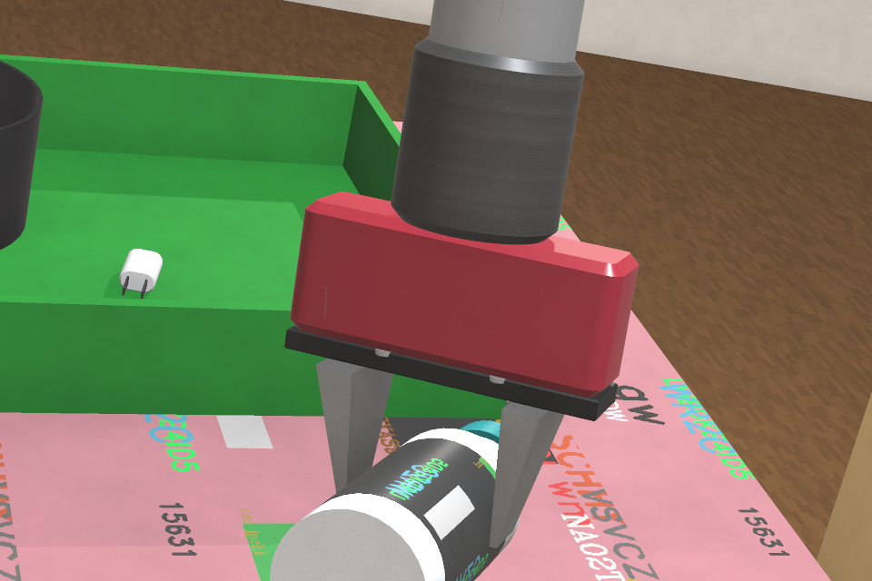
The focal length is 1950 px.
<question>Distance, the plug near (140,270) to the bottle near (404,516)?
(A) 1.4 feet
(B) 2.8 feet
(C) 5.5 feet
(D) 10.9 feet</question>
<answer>B</answer>
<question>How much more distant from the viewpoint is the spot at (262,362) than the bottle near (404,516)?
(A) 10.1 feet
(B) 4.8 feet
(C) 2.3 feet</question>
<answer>C</answer>
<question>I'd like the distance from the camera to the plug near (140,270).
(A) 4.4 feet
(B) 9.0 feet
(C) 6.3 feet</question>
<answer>A</answer>
